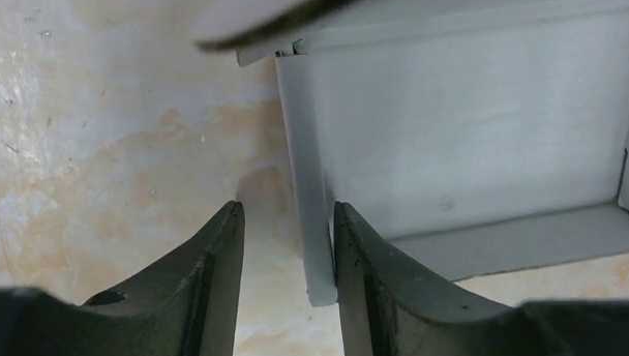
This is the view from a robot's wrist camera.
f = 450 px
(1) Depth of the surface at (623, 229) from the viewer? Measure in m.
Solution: 0.168 metres.
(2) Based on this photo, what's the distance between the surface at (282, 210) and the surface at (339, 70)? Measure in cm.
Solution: 5.2 centimetres.
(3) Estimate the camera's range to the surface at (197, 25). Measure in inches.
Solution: 5.1 inches.
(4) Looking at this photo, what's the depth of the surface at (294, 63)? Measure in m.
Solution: 0.121 metres.
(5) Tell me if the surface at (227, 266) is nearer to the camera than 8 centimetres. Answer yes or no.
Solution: No.
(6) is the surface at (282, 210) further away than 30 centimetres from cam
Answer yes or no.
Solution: No.
